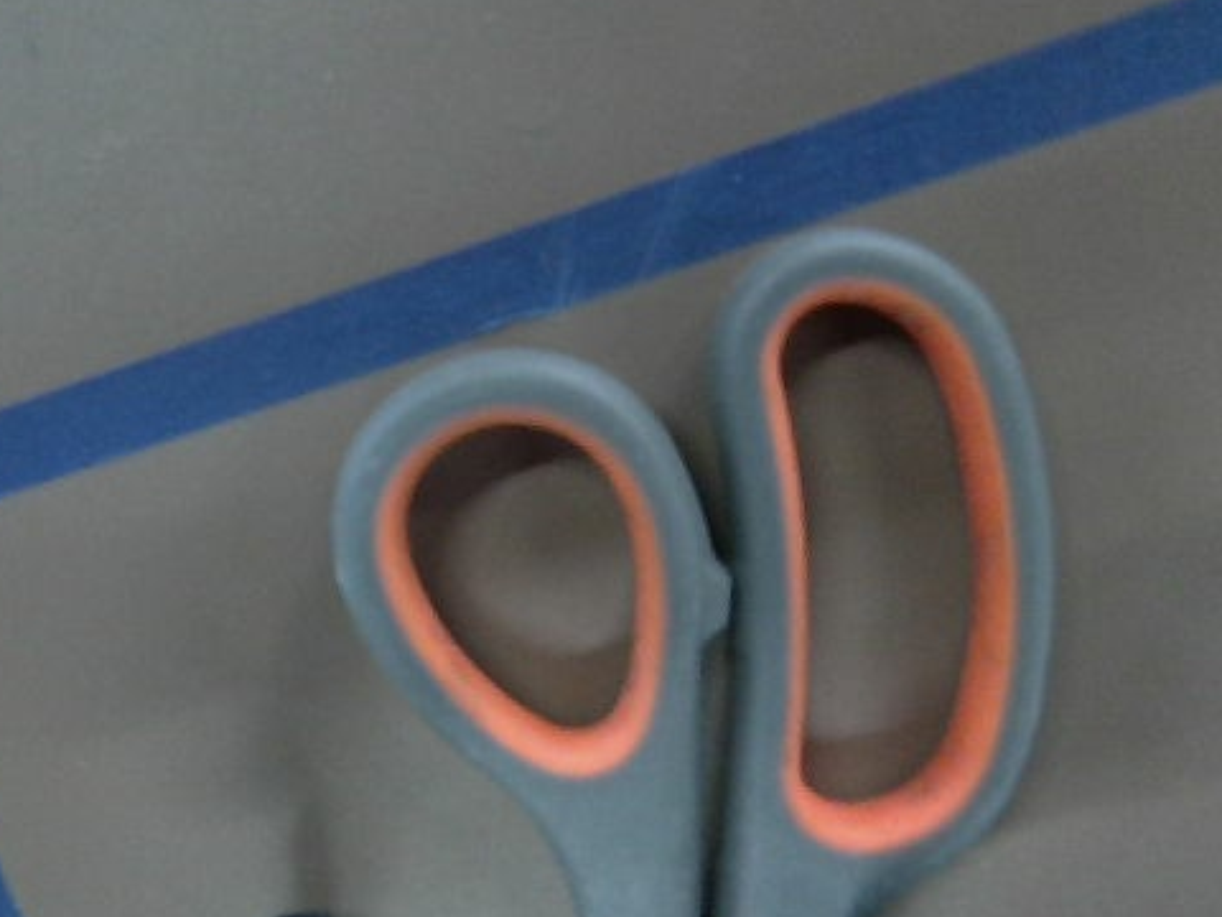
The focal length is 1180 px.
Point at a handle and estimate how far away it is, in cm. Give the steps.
Position in the image: (810, 862)
Endpoints: (739, 676), (1042, 679)
Apparent size = √((1042 - 739)² + (679 - 676)²) = 303 px
Physical size ≈ 3.6 cm
Distance from the camera = focal length · physical size / apparent size = 1180 · 3.6 / 303 = 14.0 cm
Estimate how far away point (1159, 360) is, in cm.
13.5
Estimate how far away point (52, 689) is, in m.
0.151
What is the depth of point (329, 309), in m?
0.139
